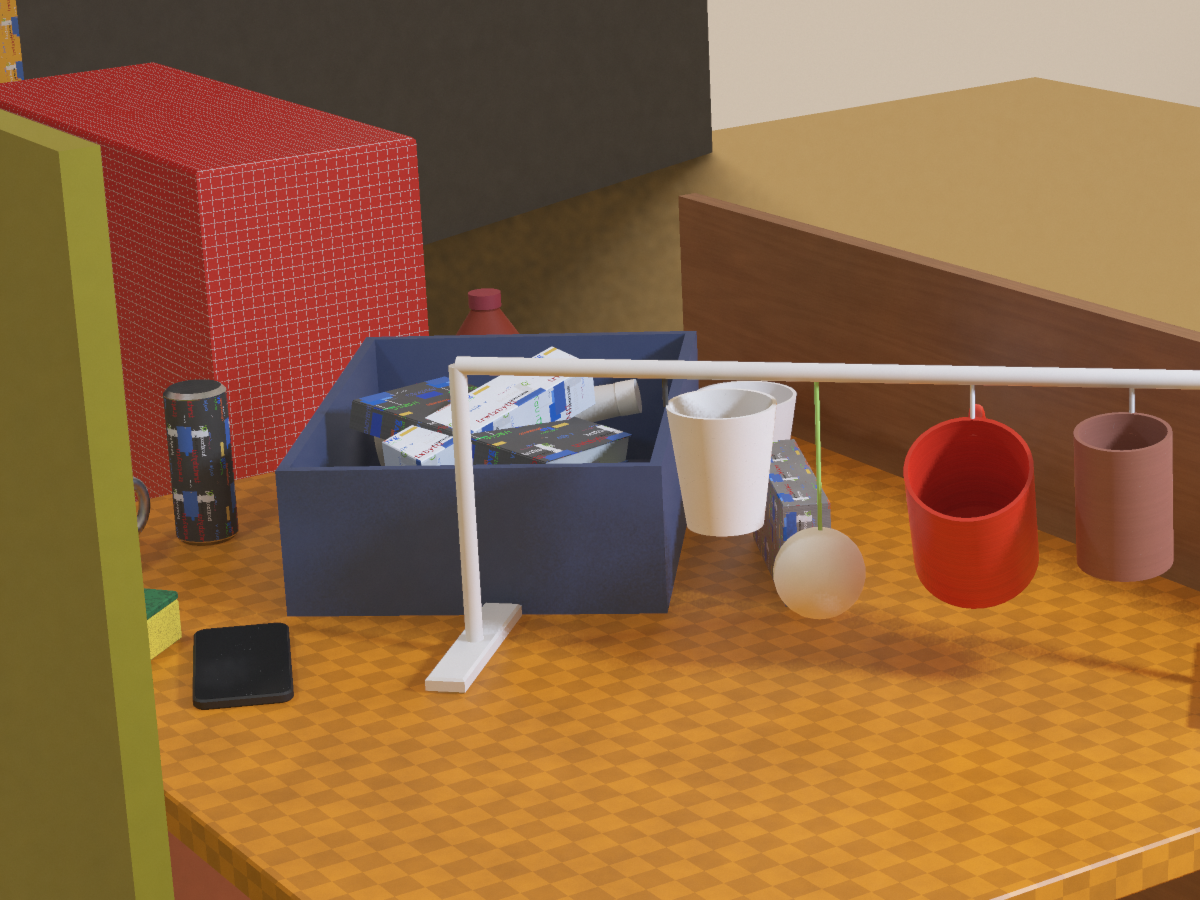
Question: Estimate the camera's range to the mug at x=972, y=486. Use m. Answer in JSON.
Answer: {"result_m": 2.07}

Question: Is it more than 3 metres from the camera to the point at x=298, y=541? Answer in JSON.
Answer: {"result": false}

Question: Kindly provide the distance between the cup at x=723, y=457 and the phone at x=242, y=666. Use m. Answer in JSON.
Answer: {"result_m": 0.40}

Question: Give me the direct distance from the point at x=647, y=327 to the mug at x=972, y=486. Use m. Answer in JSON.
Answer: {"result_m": 3.84}

